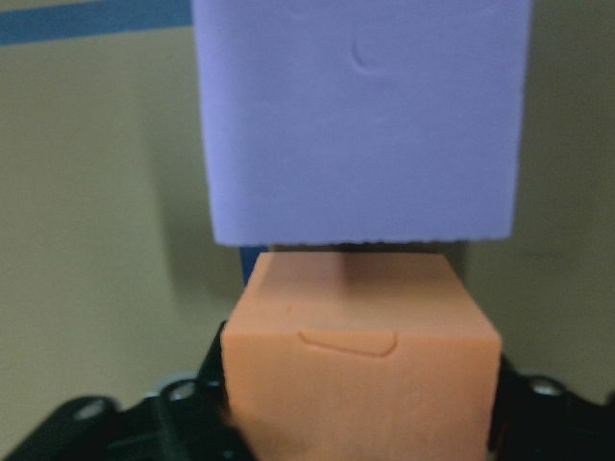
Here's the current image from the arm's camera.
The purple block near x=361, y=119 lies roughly 0.097 metres from the fingertips.
